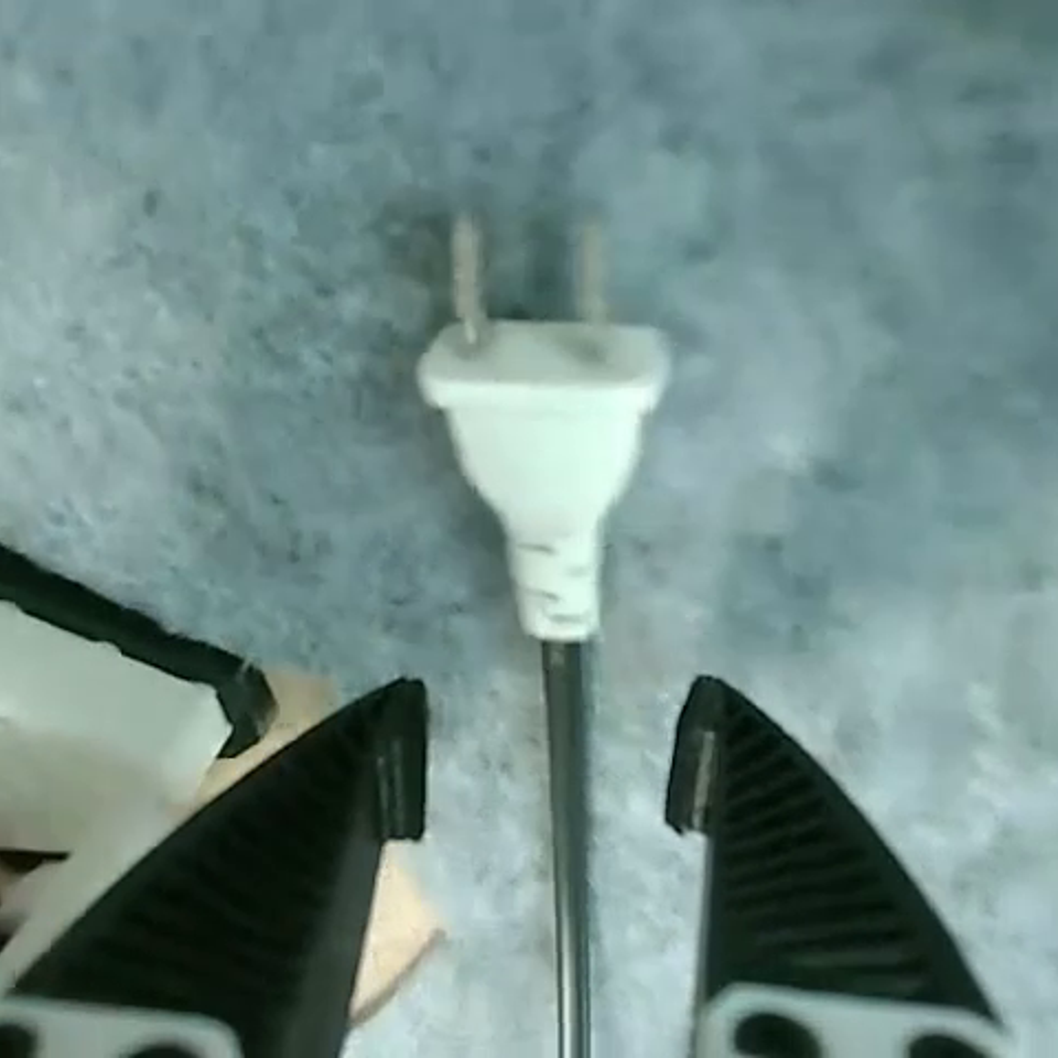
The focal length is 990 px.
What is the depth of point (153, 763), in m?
0.14
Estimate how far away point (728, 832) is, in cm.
9.7
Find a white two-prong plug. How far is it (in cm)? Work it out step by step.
Location: (545, 402)
Opposite edges: (424, 396), (637, 453)
Size in the image = sqrt((637 - 424)**2 + (453 - 396)**2) = 220 px
True size ~ 2.3 cm
Depth = focal length * true size / size in the image = 990 * 2.3 / 220 = 10.3 cm
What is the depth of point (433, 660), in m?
0.14
